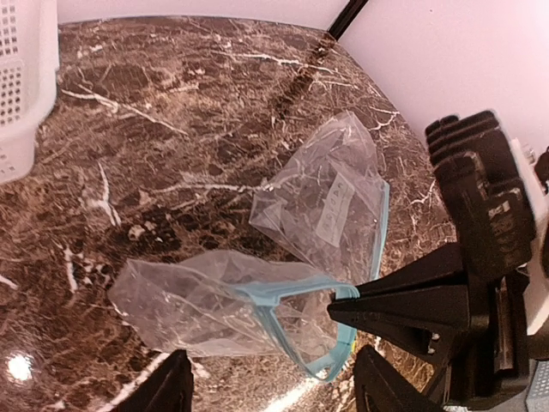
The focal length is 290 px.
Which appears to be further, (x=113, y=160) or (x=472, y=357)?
(x=113, y=160)

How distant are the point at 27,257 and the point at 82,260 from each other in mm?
54

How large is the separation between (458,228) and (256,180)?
27.6 centimetres

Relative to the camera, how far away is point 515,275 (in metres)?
0.102

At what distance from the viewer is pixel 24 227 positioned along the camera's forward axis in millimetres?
199

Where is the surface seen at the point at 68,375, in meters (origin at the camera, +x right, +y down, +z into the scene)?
(-0.155, 0.131, 0.167)

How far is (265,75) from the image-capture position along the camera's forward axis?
17.56 inches

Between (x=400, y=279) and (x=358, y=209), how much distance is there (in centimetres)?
26.0

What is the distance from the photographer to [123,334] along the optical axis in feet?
0.669

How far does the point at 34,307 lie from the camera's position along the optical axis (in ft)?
0.583

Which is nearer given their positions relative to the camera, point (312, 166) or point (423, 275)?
point (423, 275)

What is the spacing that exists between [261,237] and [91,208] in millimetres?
171

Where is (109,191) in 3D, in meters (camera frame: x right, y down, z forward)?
(-0.150, -0.015, 0.253)

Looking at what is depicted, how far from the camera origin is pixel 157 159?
29.2 centimetres

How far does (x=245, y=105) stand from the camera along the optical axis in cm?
39.0

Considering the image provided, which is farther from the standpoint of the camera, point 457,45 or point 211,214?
point 457,45

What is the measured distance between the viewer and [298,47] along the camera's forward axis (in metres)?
0.552

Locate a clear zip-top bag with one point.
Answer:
(206, 300)
